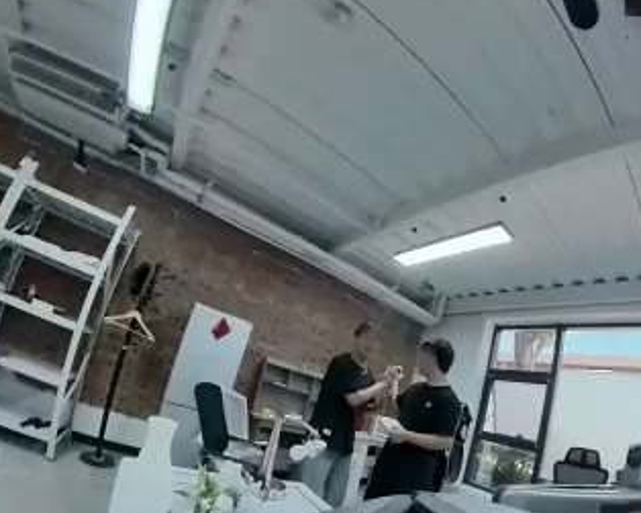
i need the depth for pixel (x=121, y=372)
Answer: 2.7 metres
Give me the depth of pixel (x=552, y=264).
Answer: 2.6 metres
Which is the more distant of the vase at (x=160, y=452) and pixel (x=603, y=452)?
Answer: Pixel (x=603, y=452)
